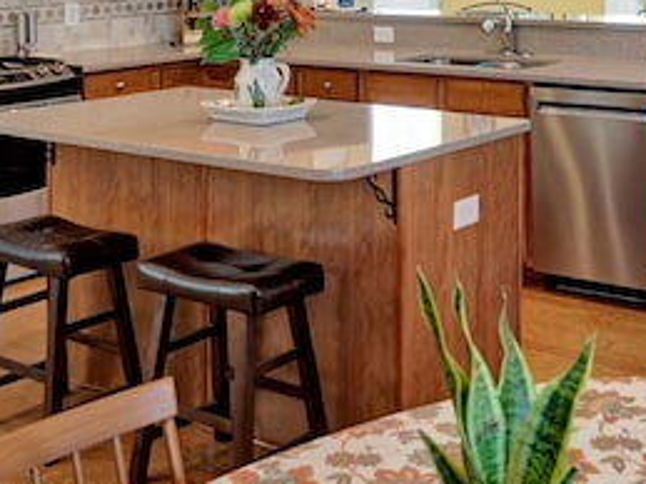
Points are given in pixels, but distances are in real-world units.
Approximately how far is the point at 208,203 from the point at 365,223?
1.94 feet

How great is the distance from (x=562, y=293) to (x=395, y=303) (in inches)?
82.7

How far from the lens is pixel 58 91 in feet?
19.1

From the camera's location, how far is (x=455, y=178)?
356cm

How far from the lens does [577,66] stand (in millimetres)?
5531

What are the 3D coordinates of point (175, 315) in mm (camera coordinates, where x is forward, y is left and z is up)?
(3988, 445, -223)

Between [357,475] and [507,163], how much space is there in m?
2.21

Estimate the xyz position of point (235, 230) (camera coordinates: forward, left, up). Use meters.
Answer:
(3.76, 0.25, 0.03)

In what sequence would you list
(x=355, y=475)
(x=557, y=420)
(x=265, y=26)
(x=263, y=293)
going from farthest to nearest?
(x=265, y=26) → (x=263, y=293) → (x=355, y=475) → (x=557, y=420)

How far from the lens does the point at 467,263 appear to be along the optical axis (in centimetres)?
366

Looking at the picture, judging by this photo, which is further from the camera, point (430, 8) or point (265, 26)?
point (430, 8)

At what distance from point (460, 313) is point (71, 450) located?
0.73m

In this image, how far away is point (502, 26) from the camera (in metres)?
6.02

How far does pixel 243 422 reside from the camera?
10.7 ft

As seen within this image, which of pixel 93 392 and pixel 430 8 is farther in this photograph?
pixel 430 8

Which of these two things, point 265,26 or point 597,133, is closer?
point 265,26

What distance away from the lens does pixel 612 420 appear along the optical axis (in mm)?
1875

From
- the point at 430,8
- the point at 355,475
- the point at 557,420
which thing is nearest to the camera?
the point at 557,420

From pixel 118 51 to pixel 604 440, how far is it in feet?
17.1

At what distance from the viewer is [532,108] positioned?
5207 mm

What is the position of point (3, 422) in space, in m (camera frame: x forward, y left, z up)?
(4.09, 0.97, -0.55)

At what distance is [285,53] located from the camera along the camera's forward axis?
6.31 meters

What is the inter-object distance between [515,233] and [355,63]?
2.16 m
